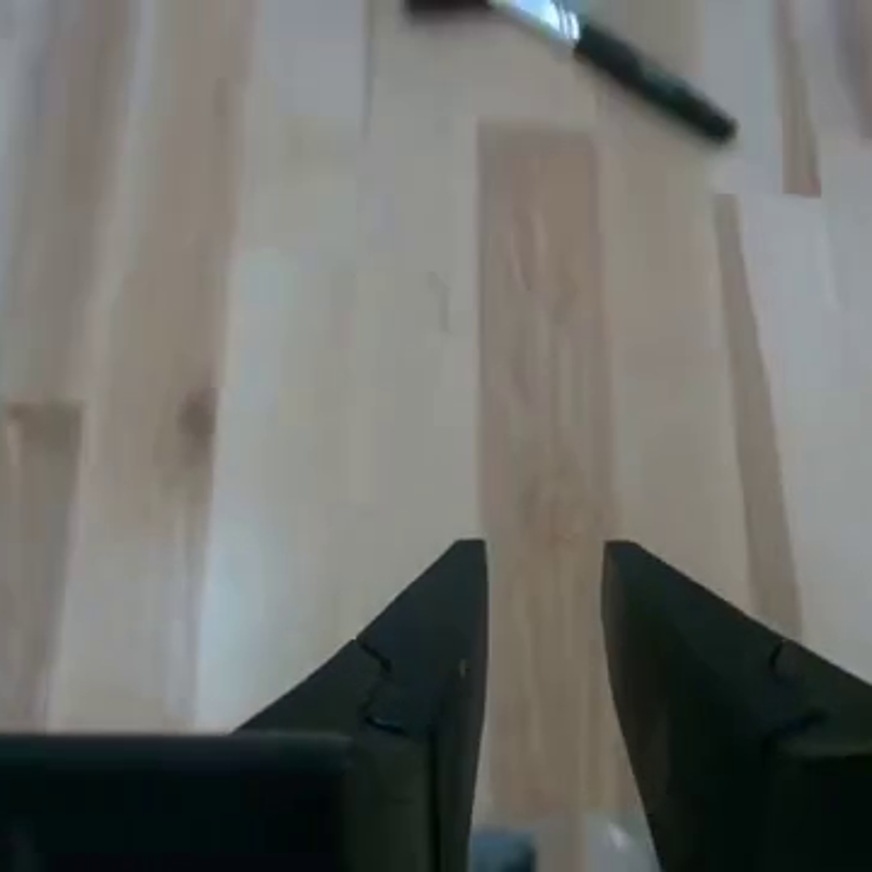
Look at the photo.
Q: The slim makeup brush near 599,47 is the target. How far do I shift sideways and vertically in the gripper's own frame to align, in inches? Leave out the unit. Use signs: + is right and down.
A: [1.4, -3.8]
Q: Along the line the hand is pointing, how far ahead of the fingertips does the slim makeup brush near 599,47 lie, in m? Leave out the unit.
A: 0.245
